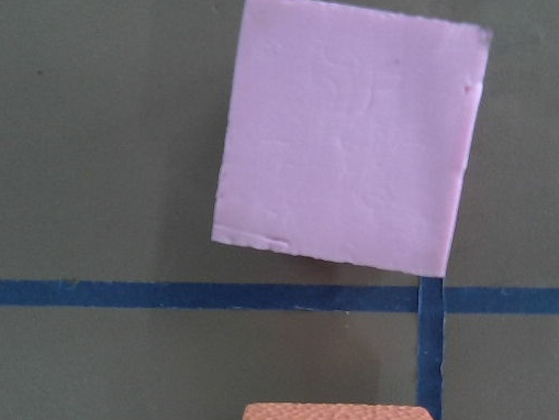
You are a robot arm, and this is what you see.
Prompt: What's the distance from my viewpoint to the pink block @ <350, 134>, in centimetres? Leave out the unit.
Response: 12.7

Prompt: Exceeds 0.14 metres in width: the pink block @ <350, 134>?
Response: no

